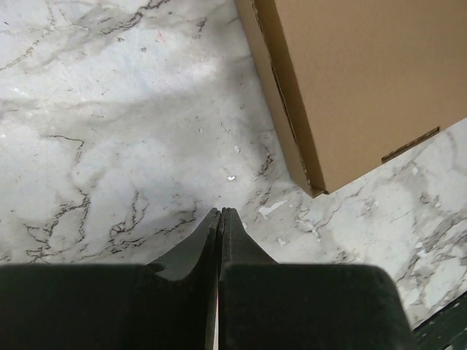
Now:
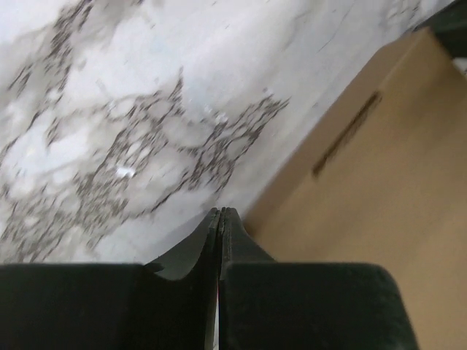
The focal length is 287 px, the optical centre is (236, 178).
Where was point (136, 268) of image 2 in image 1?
on the gripper
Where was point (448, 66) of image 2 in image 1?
out of view
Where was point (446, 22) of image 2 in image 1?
out of view
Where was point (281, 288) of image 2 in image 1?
on the gripper
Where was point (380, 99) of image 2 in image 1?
out of view
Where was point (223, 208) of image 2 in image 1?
on the gripper
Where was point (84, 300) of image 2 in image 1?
on the gripper
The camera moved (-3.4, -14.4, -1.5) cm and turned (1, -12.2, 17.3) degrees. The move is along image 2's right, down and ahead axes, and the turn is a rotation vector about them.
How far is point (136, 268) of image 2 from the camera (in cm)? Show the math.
Same point in image 1: it moves with the camera, so can't triangulate
Depth: about 3.3 cm
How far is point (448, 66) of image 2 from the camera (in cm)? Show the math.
Same point in image 1: out of view, so can't triangulate
Depth: about 13.8 cm
